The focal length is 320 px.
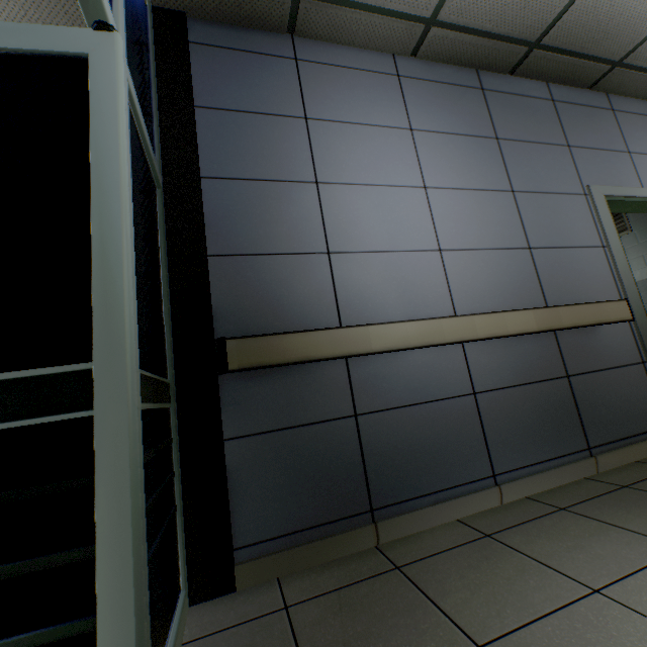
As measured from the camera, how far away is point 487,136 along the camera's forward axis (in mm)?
2637

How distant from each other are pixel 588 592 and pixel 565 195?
111 inches

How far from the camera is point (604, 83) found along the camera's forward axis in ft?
10.4

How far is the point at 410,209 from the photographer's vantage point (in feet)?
7.36

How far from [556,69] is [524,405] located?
3045 mm

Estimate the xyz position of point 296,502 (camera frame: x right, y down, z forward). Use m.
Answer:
(-0.13, 0.90, 1.62)

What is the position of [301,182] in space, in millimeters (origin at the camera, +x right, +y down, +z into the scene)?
(-138, -894, 2051)

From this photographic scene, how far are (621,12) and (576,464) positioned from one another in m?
3.41

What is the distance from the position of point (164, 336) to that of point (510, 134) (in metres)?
3.09

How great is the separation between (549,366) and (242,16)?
316cm

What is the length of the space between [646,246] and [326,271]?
16.7 feet

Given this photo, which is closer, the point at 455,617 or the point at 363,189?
the point at 455,617

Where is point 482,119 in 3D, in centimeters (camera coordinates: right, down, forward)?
(131, -168, 267)

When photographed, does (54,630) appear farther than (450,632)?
No

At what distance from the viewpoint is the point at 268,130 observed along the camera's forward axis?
6.79ft

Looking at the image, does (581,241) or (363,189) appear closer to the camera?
(363,189)

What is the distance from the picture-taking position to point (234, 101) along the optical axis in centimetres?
205

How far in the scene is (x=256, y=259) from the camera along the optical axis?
6.07ft

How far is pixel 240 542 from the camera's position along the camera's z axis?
151 cm

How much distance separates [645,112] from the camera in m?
3.41

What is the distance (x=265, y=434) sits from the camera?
5.41ft

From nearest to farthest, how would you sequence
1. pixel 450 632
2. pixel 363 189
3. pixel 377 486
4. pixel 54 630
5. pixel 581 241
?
pixel 54 630 < pixel 450 632 < pixel 377 486 < pixel 363 189 < pixel 581 241

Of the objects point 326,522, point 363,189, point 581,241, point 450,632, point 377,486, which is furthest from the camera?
point 581,241
